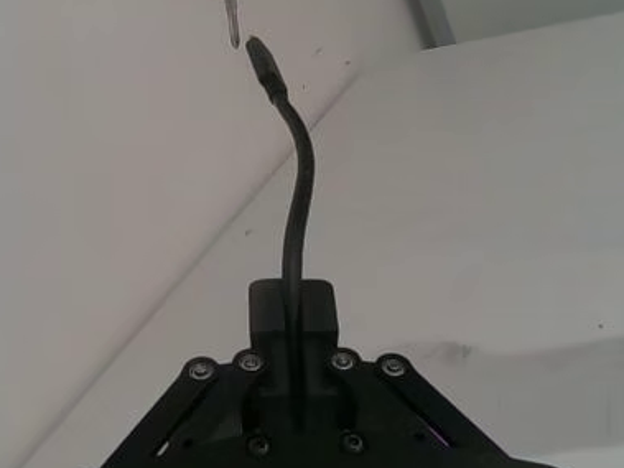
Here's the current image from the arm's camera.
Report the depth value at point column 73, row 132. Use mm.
About 502 mm
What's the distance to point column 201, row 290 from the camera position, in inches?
About 23 in
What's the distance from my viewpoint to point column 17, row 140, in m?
About 0.46 m
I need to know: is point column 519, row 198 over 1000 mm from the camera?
No
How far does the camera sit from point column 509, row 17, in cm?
About 91 cm
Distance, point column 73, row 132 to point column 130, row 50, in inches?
About 4 in
